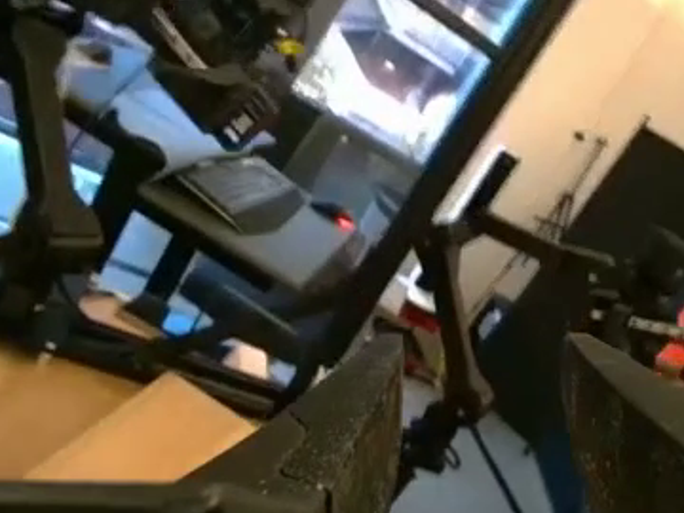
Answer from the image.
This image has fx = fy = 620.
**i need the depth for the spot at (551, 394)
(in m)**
Approximately 3.219 m

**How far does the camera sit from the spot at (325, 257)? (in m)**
Approximately 1.404 m

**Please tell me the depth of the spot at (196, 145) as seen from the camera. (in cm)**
Approximately 133.3 cm

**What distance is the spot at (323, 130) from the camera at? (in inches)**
Approximately 91.1 in

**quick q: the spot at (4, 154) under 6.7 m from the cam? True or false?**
True

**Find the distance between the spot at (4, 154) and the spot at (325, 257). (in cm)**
Approximately 234.1 cm

